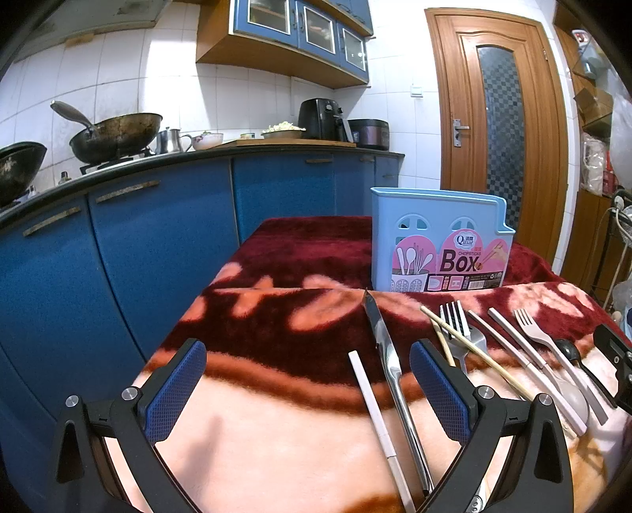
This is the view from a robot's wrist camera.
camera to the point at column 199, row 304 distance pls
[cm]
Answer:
Around 24.7 cm.
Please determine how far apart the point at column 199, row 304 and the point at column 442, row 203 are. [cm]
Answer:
About 27.8 cm apart.
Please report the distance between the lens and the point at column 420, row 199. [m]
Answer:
I'd say 0.220 m.
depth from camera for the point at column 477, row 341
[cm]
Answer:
I'd say 16.2 cm.
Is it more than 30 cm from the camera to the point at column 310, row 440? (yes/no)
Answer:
no
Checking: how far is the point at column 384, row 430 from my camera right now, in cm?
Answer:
It's about 11.6 cm away.
